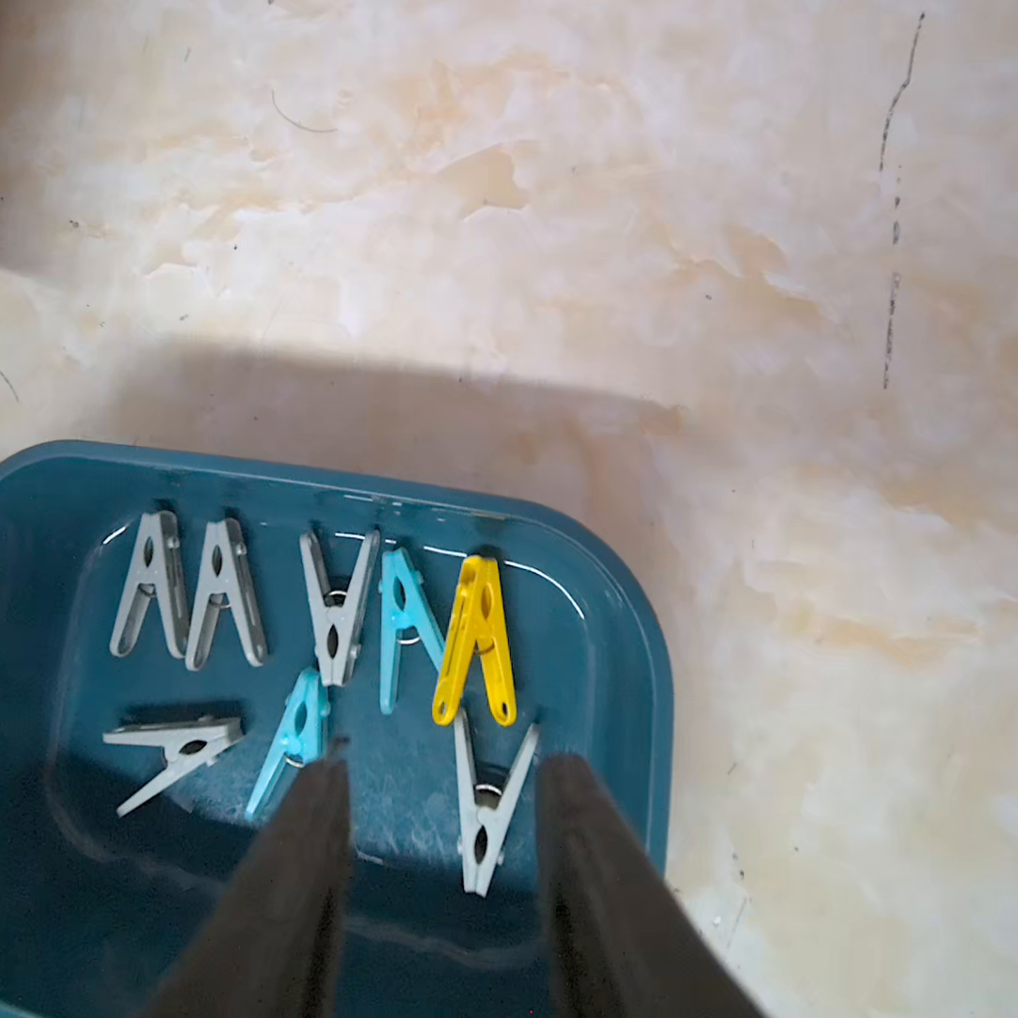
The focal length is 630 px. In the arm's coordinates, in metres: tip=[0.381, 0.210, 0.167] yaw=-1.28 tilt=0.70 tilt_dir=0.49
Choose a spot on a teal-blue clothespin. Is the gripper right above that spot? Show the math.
Teal-blue clothespin: at (405, 604)
Spot straight below the gripper: (495, 689)
Gap right in the picture: about -0.034 m
Gap up in the picture: about 0.028 m
Picture right, in the arm's axes = (cos(yaw), sin(yaw)) = (cos(-1.28), sin(-1.28)) = (0.287, -0.958)
Picture up, in the arm's axes = (-sin(yaw), cos(yaw)) = (0.958, 0.287)
Move = gap right * picture right + gap up * picture up = -0.034 * (0.287, -0.958) + 0.028 * (0.958, 0.287) = (0.017, 0.041) m
Goal = tip + move = (0.381, 0.210) + (0.017, 0.041) = (0.398, 0.251) m
Length of the move = sqrt(0.017^2 + 0.041^2) = 0.044 m
Lined up (within 0.02 m)? 0.044 >= 0.02, so no
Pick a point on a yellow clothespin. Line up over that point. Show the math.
Yellow clothespin: at (474, 631)
Spot straight below the gripper: (495, 689)
Gap right in the picture: about -0.007 m
Gap up in the picture: about 0.019 m
Picture right, in the arm's axes = (cos(yaw), sin(yaw)) = (cos(-1.28), sin(-1.28)) = (0.287, -0.958)
Picture up, in the arm's axes = (-sin(yaw), cos(yaw)) = (0.958, 0.287)
Move = gap right * picture right + gap up * picture up = -0.007 * (0.287, -0.958) + 0.019 * (0.958, 0.287) = (0.016, 0.012) m
Goal = tip + move = (0.381, 0.210) + (0.016, 0.012) = (0.397, 0.222) m
Length of the move = sqrt(0.016^2 + 0.012^2) = 0.02000 m
Lined up to begin with (within 0.02 m)? 0.02000 >= 0.02, so no
